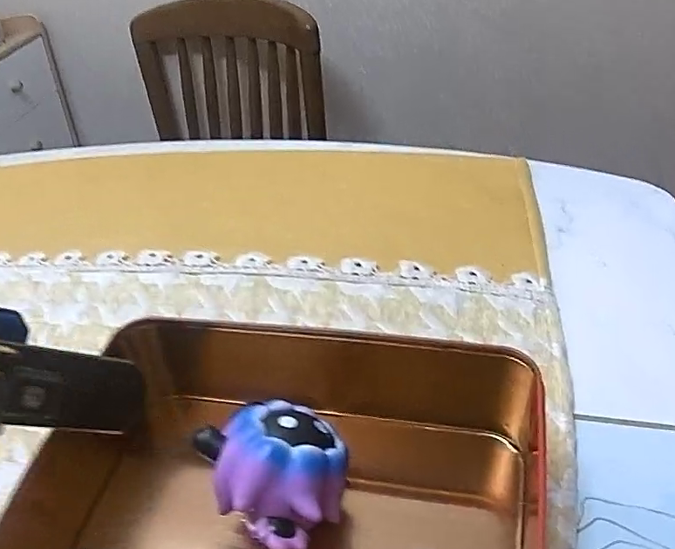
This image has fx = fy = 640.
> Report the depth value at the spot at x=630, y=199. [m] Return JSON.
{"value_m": 0.474}
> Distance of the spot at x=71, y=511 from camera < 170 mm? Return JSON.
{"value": false}
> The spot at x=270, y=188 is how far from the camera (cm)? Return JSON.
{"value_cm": 49.8}
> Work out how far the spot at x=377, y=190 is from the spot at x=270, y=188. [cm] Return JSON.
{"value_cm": 8.1}
